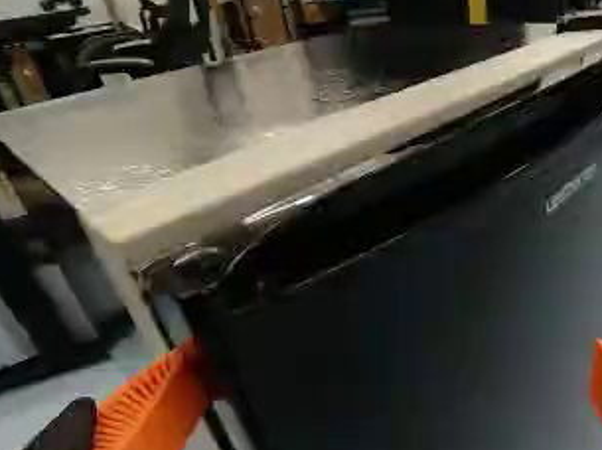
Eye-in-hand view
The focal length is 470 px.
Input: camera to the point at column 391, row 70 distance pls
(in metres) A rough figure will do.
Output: 0.35 m.
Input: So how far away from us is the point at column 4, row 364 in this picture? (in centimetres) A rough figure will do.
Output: 158 cm.
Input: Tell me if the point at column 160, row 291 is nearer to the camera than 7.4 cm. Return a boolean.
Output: False
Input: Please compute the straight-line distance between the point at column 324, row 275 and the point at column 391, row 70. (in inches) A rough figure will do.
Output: 9 in.
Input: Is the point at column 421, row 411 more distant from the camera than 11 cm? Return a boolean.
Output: True
